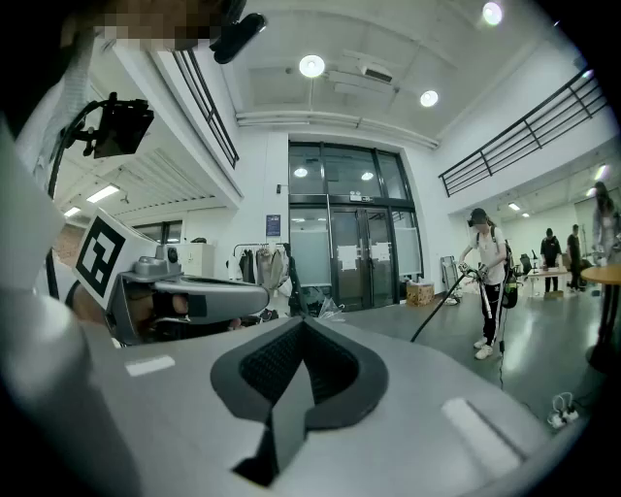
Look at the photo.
What's the depth to pixel column 382, row 122 in meters?
Answer: Around 3.29 m.
Q: distance between pixel column 382, row 122 and pixel column 362, row 172 in meters?
Answer: Around 1.69 m.
Tell me if pixel column 191, row 255 is farther away than pixel column 224, row 257.
Answer: Nope.
How far is pixel column 405, row 248 from me, looking through this camera in meters?
Answer: Around 3.62 m.
Has pixel column 252, row 257 got more than 5.1 m of space between it and the camera?
Answer: Nope.
